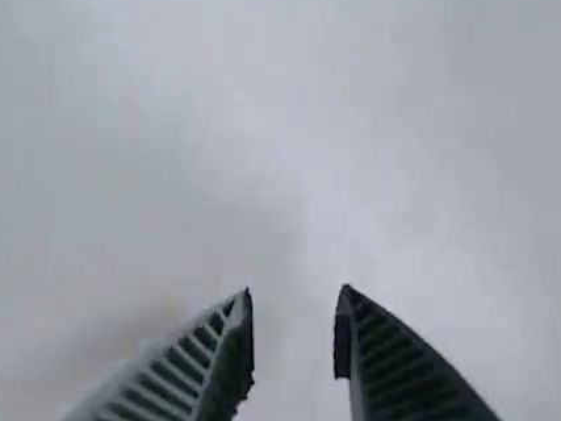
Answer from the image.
What is the true 3D distance from the spot at column 277, row 291 to the spot at column 343, row 167? No need to be exact. -> 4 cm
Where along the depth axis is the spot at column 453, row 70, counting from the camera? No need to be exact. -> 16 cm
Find the distance between the spot at column 343, row 167 and the camera. No need to be exact. -> 15 cm
What depth would a depth sensor at the camera report for the spot at column 277, row 291? No need to be exact. -> 15 cm
How far does the spot at column 99, row 179 lie from the point of view of this shot? No need to be exact. -> 15 cm
Please report the distance between the lens and the spot at column 210, row 21. No need to be exact. -> 15 cm
